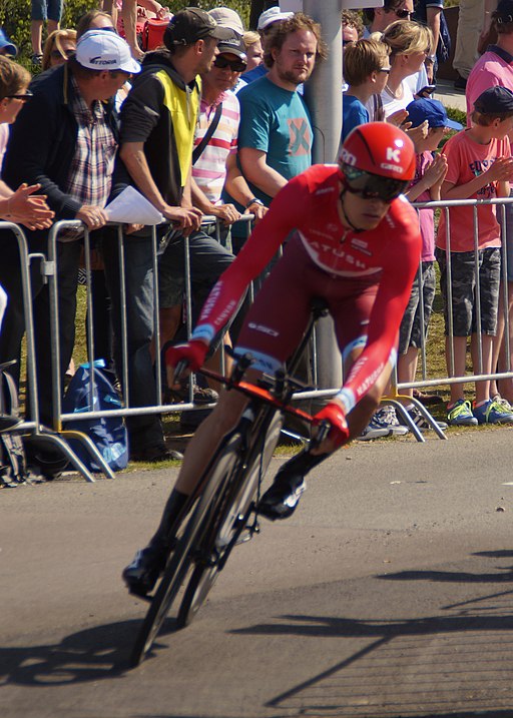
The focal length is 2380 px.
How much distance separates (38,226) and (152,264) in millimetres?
1529

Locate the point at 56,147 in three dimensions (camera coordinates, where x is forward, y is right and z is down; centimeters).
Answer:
(1497, -125, -133)

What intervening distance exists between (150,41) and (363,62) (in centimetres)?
547

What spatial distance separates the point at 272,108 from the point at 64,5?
63.3 ft

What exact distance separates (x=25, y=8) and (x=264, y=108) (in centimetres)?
2083

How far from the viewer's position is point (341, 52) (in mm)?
17266

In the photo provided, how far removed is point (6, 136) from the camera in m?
15.1

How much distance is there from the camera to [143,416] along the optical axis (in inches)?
637

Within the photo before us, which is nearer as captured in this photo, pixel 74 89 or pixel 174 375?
pixel 174 375

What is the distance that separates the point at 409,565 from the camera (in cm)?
1226

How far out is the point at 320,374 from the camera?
1753 centimetres

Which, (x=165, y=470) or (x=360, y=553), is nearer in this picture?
(x=360, y=553)

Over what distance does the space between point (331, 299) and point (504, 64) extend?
10.3 metres

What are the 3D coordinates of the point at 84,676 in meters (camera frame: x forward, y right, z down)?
(9.43, -0.68, 1.26)

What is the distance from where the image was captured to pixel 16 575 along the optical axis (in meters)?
11.8

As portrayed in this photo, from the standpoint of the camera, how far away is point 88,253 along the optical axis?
1543 centimetres

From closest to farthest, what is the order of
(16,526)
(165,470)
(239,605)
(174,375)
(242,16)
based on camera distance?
(174,375) → (239,605) → (16,526) → (165,470) → (242,16)

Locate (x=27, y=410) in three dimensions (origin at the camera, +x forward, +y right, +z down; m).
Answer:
(15.33, -1.47, 0.33)

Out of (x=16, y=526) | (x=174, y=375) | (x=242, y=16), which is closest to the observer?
(x=174, y=375)

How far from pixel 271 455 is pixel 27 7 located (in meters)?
27.4

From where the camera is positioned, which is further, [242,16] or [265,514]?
[242,16]

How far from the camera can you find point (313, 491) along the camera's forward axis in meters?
15.0

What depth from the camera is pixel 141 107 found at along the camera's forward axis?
50.6 ft
